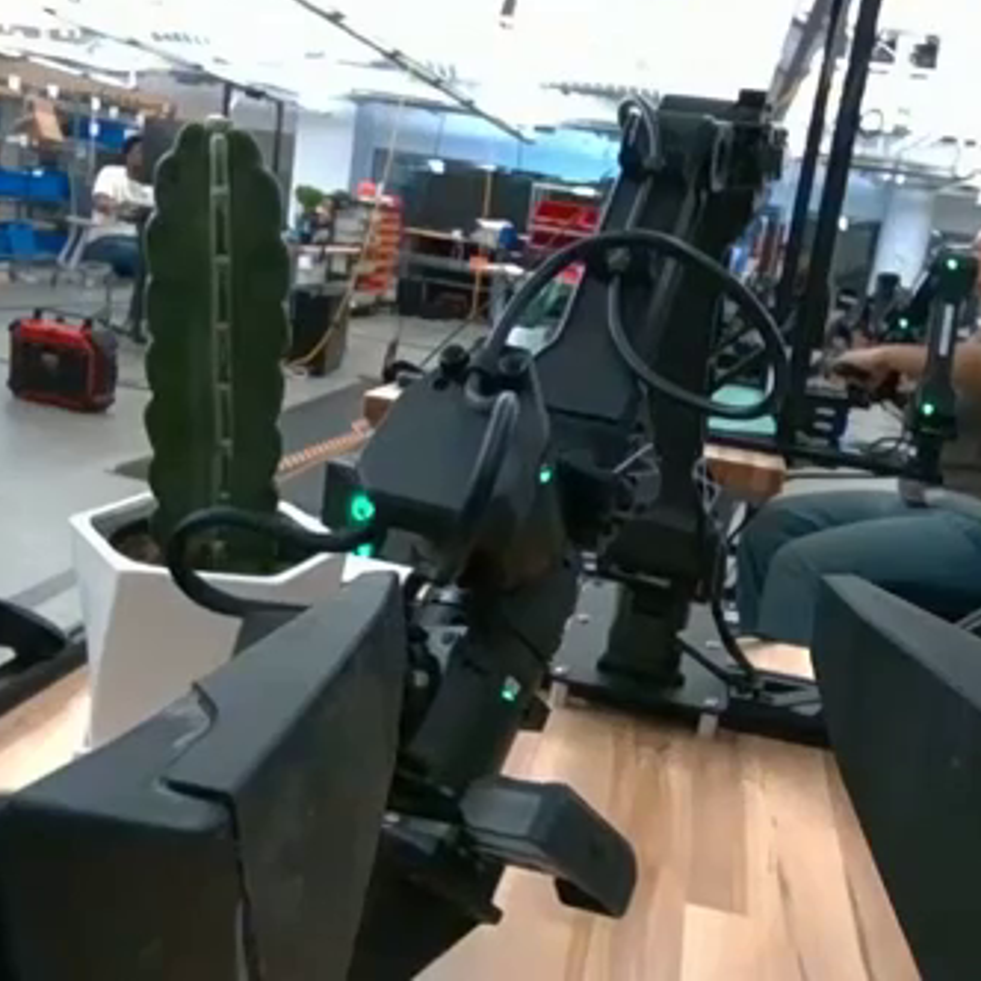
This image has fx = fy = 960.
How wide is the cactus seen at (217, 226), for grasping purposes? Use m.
The span of the cactus seen at (217, 226) from edge to edge is 0.068 meters.
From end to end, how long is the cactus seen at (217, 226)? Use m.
Measured along its longest side, the cactus seen at (217, 226) is about 0.194 meters.
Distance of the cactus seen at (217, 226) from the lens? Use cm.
The cactus seen at (217, 226) is at a depth of 46.9 centimeters.
